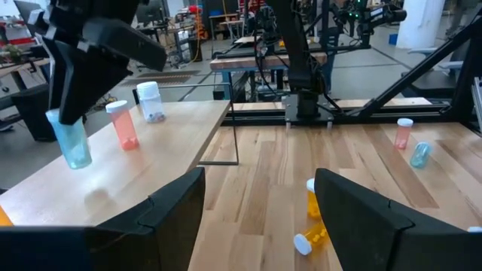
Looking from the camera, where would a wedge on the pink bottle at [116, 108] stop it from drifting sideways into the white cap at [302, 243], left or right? right
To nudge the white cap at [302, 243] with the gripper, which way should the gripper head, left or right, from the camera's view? right
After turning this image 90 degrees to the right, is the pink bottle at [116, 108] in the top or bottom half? top
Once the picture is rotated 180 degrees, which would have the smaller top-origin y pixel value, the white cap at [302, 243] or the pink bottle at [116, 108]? the white cap
